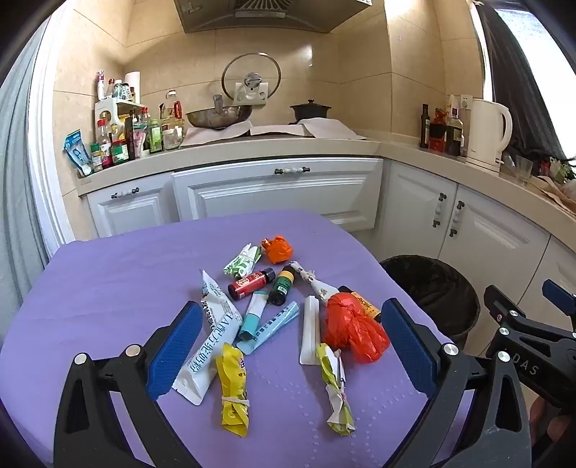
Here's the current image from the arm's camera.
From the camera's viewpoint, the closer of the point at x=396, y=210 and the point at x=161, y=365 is the point at x=161, y=365.
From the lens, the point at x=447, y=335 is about 36.2 centimetres away.
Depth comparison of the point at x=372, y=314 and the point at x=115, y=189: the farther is the point at x=115, y=189.
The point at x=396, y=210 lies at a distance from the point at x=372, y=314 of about 71.0 centimetres.
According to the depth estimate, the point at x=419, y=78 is 75.3 centimetres from the camera.
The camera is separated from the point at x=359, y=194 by 84.1 centimetres.
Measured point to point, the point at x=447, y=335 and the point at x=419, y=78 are 116.2 centimetres apart.
